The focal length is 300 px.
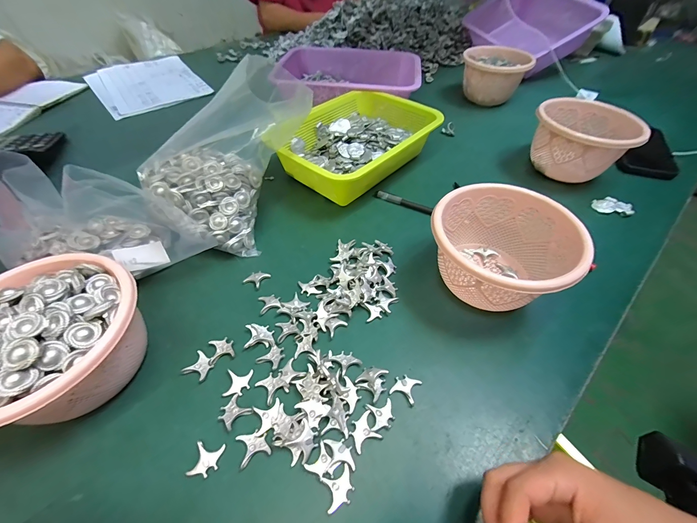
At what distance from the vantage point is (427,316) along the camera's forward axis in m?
0.338

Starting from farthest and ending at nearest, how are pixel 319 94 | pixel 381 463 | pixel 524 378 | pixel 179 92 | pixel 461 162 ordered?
1. pixel 179 92
2. pixel 319 94
3. pixel 461 162
4. pixel 524 378
5. pixel 381 463

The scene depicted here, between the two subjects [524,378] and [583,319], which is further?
[583,319]

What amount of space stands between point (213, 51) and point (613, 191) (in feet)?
3.377

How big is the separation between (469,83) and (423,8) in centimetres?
35.8

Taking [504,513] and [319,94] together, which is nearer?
[504,513]

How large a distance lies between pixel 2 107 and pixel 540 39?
46.40 inches

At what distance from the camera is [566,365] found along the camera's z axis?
0.299 meters

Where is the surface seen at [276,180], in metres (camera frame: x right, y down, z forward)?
(-0.121, -0.136, 0.502)

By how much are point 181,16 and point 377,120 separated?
5.403 feet

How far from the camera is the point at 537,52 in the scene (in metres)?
0.706

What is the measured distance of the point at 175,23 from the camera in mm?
1507

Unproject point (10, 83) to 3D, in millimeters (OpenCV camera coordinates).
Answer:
(-763, -401, 673)

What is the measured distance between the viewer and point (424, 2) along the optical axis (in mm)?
825

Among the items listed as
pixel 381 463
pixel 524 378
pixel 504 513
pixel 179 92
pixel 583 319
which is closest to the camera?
pixel 504 513

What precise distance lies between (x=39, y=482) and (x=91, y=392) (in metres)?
0.073

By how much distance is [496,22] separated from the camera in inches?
30.21

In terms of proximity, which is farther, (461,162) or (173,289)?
(461,162)

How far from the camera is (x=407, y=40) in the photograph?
0.776 meters

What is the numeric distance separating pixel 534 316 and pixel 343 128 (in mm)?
410

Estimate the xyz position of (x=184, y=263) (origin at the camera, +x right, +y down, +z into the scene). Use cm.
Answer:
(-20.8, 0.2, 37.9)

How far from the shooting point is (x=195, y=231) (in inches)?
14.60

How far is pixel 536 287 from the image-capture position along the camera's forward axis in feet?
0.832
